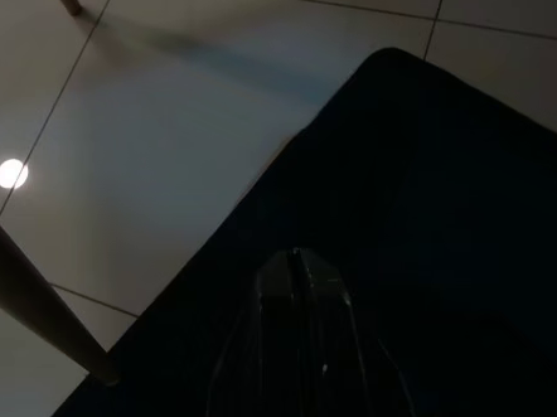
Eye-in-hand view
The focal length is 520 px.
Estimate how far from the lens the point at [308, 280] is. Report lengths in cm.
Roughly 8.9 cm.
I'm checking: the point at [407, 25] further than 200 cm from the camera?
No.
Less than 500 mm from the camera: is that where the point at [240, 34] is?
No.
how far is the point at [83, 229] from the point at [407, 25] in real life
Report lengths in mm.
Roughly 622 mm.
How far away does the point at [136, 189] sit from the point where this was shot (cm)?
Roughly 80.8 cm.
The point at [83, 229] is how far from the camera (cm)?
Roughly 79.4 cm.
